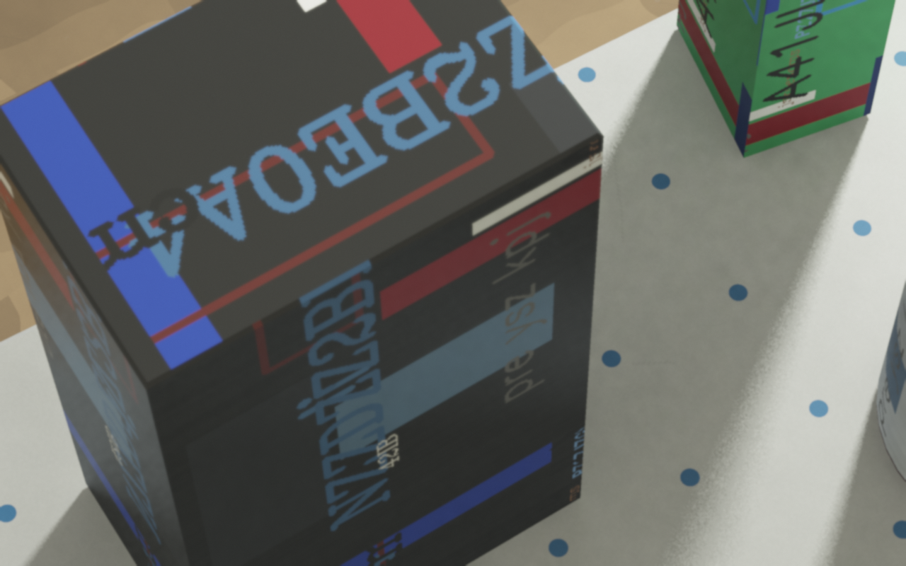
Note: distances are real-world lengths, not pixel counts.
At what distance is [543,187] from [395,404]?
62mm

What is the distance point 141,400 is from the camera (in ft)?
1.642

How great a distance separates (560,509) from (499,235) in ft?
0.480

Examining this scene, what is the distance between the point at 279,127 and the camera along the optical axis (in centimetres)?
51.1

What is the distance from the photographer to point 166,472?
0.519 meters

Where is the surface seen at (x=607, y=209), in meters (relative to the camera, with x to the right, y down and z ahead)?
(0.037, -0.018, 0.688)

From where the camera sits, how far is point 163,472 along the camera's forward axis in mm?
523

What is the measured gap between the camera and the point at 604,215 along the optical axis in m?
0.688

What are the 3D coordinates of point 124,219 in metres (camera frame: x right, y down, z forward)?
(-0.057, -0.011, 0.503)

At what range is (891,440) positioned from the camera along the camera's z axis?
0.647 metres

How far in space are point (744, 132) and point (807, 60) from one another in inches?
1.15

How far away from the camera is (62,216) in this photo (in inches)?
19.82

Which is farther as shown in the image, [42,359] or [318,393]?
[42,359]

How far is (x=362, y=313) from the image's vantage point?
0.512 m

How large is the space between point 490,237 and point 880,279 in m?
0.187

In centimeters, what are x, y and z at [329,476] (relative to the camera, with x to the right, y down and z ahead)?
(-2.4, 3.8, 56.2)

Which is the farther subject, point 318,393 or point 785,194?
point 785,194

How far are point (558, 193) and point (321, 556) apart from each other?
113 millimetres

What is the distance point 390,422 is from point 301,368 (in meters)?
0.046

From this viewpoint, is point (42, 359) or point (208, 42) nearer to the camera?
point (208, 42)

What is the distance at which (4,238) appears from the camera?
58.11 inches
